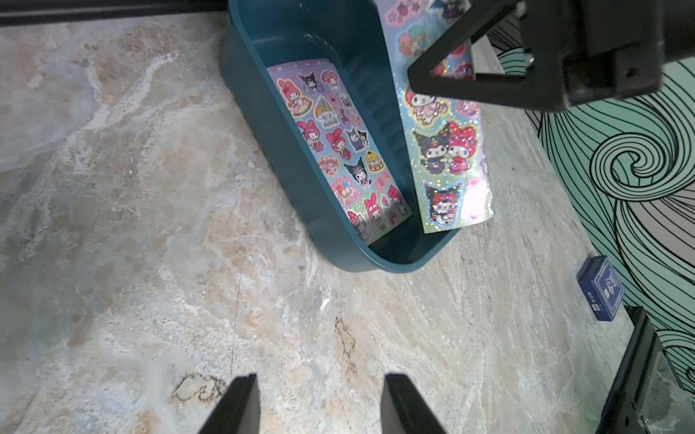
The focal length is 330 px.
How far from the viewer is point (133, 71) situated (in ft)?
0.737

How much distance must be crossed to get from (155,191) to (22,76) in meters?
0.101

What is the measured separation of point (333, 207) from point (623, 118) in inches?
24.16

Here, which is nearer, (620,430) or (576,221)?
(620,430)

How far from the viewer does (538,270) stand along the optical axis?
1.565ft

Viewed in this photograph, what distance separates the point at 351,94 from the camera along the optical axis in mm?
352

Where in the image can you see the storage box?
(265,56)

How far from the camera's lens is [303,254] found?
10.53 inches

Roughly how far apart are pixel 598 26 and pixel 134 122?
267mm

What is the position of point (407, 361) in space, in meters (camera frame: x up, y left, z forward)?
(-0.119, -0.052, 0.301)

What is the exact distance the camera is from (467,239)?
15.95 inches

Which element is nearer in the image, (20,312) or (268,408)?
(20,312)

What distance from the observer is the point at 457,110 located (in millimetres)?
224

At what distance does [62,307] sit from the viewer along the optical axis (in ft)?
0.554

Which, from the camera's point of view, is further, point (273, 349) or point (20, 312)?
point (273, 349)

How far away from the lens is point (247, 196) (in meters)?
0.251

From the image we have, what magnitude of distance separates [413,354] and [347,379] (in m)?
0.076

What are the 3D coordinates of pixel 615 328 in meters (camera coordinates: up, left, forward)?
(-0.162, -0.419, 0.562)
